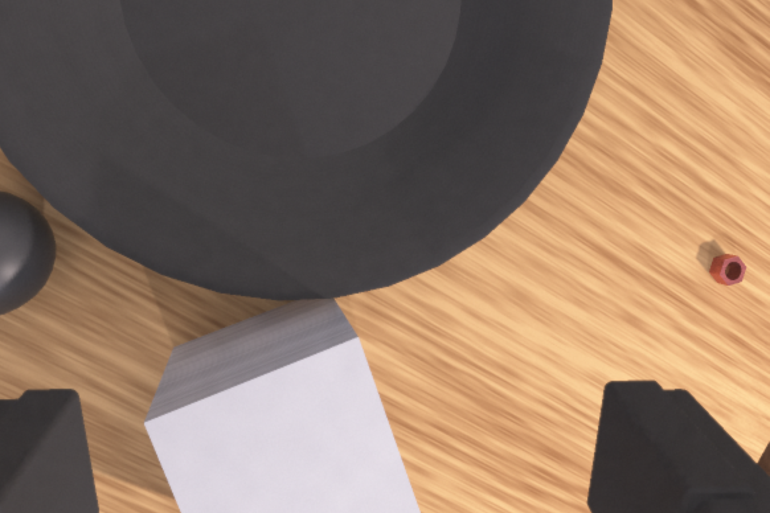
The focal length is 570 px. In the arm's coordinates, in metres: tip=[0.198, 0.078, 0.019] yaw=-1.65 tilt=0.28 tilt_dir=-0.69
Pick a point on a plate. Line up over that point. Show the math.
Plate: pixel (277, 64)
Where the gripper would land: (319, 377)
Offset right in the picture ≈ -0.005 m
Offset up in the picture ≈ 0.078 m
Picture right, in the arm's axes = (cos(yaw), sin(yaw)) = (cos(-1.65), sin(-1.65)) = (-0.079, -0.997)
Picture up, in the arm's axes = (-sin(yaw), cos(yaw)) = (0.997, -0.079)
Move = offset right · picture right + offset up · picture up = -0.005 · (-0.079, -0.997) + 0.078 · (0.997, -0.079) = (0.078, -0.001) m
Target = tip + move = (0.198, 0.078) + (0.078, -0.001) = (0.276, 0.077) m
Length of the move = √(0.078² + (-0.001)²) = 0.078 m
Lined up already (within 0.02 m)? 0.078 ≥ 0.02, so no
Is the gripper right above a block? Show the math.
Block: pixel (278, 423)
Where the gripper would land: (319, 377)
Offset right in the picture ≈ -0.009 m
Offset up in the picture ≈ -0.010 m
Picture right, in the arm's axes = (cos(yaw), sin(yaw)) = (cos(-1.65), sin(-1.65)) = (-0.079, -0.997)
Picture up, in the arm's axes = (-sin(yaw), cos(yaw)) = (0.997, -0.079)
Move = offset right · picture right + offset up · picture up = -0.009 · (-0.079, -0.997) + (-0.010) · (0.997, -0.079) = (-0.009, 0.010) m
Target = tip + move = (0.198, 0.078) + (-0.009, 0.010) = (0.189, 0.088) m
Length of the move = √((-0.009)² + 0.010²) = 0.013 m
Lined up (within 0.02 m)? 0.013 < 0.02, so yes
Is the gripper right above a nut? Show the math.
Nut: pixel (733, 273)
Where the gripper would land: (319, 377)
Offset right in the picture ≈ 0.156 m
Offset up in the picture ≈ 0.006 m
Picture right, in the arm's axes = (cos(yaw), sin(yaw)) = (cos(-1.65), sin(-1.65)) = (-0.079, -0.997)
Picture up, in the arm's axes = (-sin(yaw), cos(yaw)) = (0.997, -0.079)
Move = offset right · picture right + offset up · picture up = 0.156 · (-0.079, -0.997) + 0.006 · (0.997, -0.079) = (-0.006, -0.156) m
Target = tip + move = (0.198, 0.078) + (-0.006, -0.156) = (0.192, -0.078) m
Length of the move = √((-0.006)² + (-0.156)²) = 0.156 m
Lined up (within 0.02 m)? 0.156 ≥ 0.02, so no
